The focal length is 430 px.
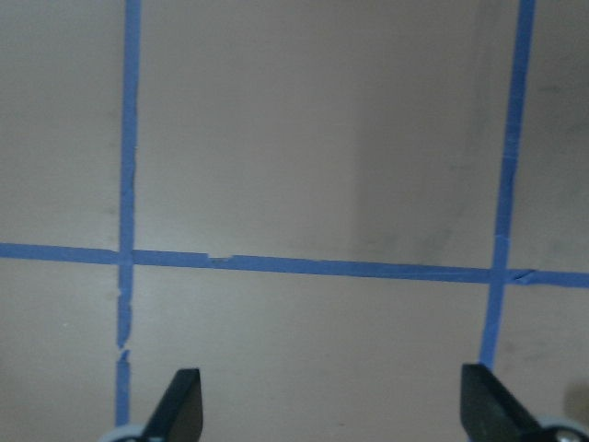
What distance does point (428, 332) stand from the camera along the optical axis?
11.07 inches

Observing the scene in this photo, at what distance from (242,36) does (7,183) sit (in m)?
0.179

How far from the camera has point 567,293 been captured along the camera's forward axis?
0.276 metres

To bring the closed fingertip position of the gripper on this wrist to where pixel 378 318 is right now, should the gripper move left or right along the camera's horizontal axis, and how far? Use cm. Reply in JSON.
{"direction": "right", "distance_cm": 4.2}

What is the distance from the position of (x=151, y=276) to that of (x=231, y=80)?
0.136 m

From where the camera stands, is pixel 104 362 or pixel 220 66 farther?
pixel 104 362

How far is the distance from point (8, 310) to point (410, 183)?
0.279 metres

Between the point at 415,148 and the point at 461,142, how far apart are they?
29mm

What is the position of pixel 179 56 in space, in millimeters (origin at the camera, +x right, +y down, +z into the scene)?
(-72, -103, 265)

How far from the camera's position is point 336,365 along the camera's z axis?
28.5 cm

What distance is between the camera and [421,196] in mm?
271

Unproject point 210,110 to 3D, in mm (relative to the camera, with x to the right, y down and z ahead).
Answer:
(-54, -70, 268)

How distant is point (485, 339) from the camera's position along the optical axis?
0.281 m

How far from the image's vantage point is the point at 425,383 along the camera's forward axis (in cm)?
28.5

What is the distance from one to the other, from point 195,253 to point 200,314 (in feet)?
0.134

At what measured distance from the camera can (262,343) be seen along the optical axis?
11.20 inches

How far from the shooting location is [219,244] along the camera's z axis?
278mm

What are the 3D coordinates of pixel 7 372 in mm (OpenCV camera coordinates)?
(-198, 103, 291)

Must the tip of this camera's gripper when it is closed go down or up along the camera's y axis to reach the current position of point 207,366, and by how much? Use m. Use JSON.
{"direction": "down", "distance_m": 0.039}

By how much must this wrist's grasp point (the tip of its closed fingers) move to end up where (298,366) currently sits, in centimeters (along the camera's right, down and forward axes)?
(-1.0, 3.8, 12.5)

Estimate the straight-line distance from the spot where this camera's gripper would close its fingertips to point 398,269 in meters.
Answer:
0.131

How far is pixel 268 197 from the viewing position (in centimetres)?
27.4

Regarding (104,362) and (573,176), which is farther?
(104,362)

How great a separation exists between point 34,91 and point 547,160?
32.6 centimetres
